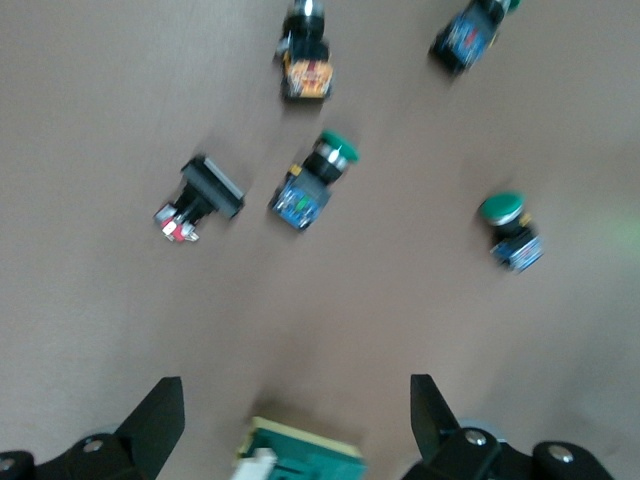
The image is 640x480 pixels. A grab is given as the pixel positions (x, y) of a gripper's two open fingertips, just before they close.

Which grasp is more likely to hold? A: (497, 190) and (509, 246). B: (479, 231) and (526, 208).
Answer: B

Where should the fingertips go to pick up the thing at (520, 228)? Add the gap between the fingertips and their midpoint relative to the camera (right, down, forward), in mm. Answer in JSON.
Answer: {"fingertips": [[485, 244], [528, 214]], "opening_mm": 60, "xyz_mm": [192, -13, 399]}

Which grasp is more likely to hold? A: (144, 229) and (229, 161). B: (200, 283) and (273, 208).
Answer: A

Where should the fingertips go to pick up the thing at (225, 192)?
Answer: [[162, 165], [214, 227]]

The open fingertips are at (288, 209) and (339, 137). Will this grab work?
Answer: No

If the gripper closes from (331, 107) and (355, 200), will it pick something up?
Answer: No

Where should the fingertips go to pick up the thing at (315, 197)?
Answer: [[279, 157], [333, 199]]

